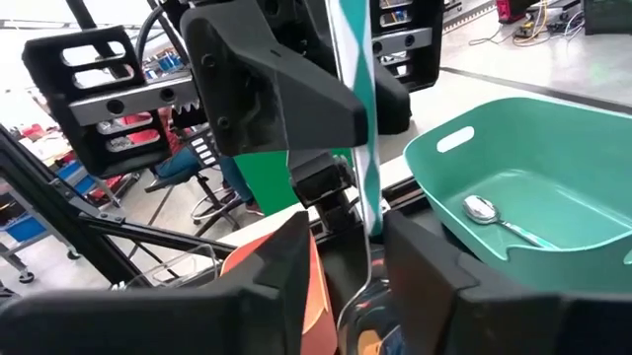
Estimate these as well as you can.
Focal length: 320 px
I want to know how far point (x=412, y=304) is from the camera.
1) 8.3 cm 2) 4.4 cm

1)

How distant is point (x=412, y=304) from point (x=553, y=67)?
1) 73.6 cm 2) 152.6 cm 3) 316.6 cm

3)

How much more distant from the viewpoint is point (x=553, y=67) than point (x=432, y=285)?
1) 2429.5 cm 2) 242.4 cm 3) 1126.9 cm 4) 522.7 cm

2)

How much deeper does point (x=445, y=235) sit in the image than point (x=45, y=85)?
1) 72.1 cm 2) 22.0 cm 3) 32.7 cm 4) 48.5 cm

3)

